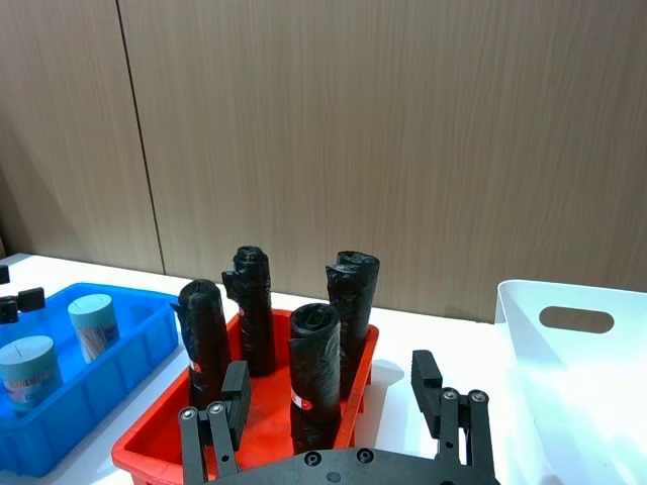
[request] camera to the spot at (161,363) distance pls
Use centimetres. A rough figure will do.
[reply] The spot at (161,363) sits about 52 cm away.
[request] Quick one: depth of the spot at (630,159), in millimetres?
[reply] Depth: 471 mm.
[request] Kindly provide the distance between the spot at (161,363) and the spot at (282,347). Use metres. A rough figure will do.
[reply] The distance is about 0.16 m.
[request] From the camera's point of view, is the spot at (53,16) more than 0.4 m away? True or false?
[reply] True.
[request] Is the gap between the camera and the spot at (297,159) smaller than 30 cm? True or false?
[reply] False.
